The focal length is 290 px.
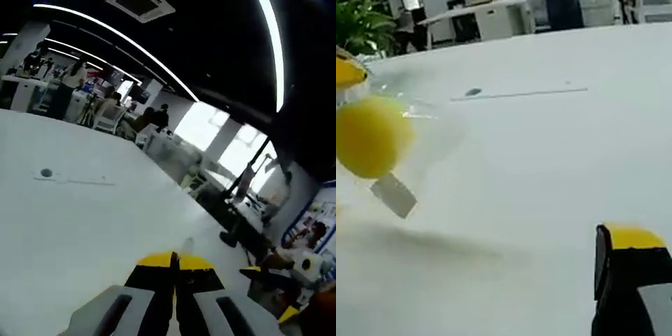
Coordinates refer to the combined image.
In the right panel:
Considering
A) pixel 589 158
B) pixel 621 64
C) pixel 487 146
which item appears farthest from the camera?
pixel 621 64

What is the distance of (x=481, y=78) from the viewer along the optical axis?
712mm

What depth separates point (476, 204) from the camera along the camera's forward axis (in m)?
0.33

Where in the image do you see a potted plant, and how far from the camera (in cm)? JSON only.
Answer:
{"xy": [346, 22], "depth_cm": 64.7}

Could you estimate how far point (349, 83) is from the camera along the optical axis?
0.22 meters

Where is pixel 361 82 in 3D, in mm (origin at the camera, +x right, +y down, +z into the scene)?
(-129, -76, 228)

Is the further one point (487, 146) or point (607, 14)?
point (607, 14)

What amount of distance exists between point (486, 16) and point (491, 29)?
15.6 centimetres

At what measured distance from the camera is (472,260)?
0.27 metres

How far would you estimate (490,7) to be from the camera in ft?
9.39

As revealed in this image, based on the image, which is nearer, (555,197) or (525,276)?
(525,276)

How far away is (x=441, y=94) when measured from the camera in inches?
26.00

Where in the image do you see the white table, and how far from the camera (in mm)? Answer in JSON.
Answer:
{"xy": [629, 138], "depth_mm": 385}

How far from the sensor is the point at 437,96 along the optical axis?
658mm

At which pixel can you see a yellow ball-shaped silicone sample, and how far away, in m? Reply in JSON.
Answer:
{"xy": [369, 135], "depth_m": 0.230}

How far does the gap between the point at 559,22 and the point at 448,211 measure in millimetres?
2676

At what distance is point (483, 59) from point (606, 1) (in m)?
2.45

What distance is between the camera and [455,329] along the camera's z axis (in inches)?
8.19

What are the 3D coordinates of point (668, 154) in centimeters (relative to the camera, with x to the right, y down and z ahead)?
(22.1, -0.4, 33.7)

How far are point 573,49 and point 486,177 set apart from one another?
58.6 centimetres
